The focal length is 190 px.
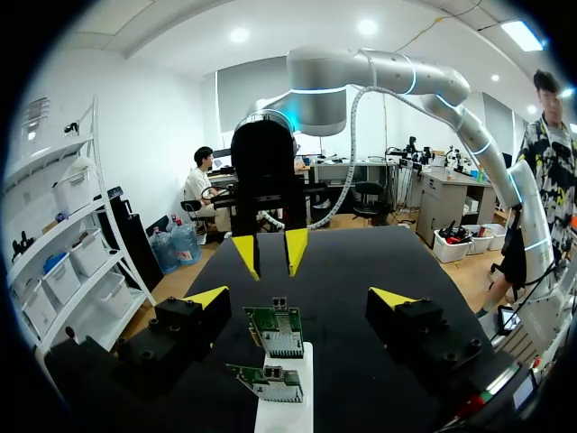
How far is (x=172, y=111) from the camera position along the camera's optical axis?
193.0 cm

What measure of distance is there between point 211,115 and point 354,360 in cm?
353.0

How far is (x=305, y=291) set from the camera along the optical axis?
0.41m

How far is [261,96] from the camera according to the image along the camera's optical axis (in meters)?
2.49

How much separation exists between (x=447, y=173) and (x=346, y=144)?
1.56 meters

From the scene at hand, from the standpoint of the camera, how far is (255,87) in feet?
7.98

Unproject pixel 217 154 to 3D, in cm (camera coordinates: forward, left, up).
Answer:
(274.9, 128.7, 106.5)

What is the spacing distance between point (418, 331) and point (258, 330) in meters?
0.21

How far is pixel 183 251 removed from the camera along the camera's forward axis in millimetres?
1710

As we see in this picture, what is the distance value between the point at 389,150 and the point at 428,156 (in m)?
0.67

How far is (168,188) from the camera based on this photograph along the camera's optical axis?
2.08 meters

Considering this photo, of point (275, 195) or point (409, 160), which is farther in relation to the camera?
point (409, 160)

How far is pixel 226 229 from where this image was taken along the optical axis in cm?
203.6

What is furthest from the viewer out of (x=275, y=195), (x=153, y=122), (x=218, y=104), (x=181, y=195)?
(x=218, y=104)

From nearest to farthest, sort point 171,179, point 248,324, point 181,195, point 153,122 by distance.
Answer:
point 248,324
point 153,122
point 171,179
point 181,195

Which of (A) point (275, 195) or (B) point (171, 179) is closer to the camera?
(A) point (275, 195)

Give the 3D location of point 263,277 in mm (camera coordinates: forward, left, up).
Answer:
(469, 87, -146)

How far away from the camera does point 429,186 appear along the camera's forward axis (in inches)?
62.91

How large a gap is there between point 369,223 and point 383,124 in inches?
62.68

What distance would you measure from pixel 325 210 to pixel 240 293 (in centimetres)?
188.8

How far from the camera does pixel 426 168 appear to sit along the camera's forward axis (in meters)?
1.67

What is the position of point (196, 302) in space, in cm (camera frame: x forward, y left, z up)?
(7.2, 4.6, -3.8)

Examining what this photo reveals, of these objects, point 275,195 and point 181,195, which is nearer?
point 275,195
